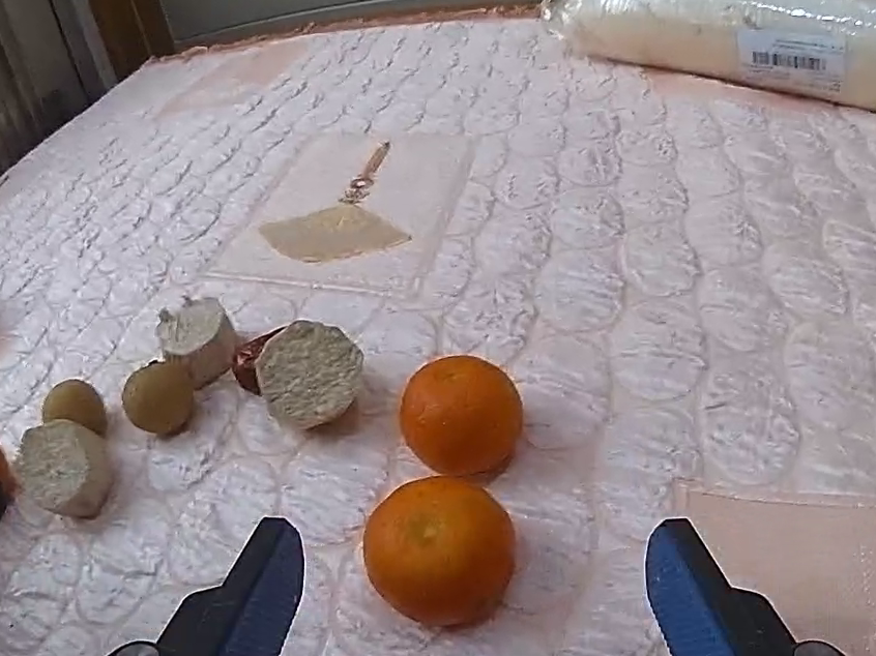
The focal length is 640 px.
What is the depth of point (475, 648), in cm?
13.5
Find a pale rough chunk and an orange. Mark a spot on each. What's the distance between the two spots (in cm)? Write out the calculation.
Pale rough chunk: at (65, 472), depth ≈ 16.9 cm
Orange: at (439, 546), depth ≈ 12.8 cm
Gap in the image plane ≈ 11.8 cm
Depth gap = 16.9 - 12.8 = 4.1 cm
Straight-line distance = sqrt(gap in the image plane^2 + depth gap^2) = sqrt(11.8^2 + 4.1^2) = 12.5 cm
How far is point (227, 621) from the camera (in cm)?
8.1
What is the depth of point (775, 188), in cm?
24.4
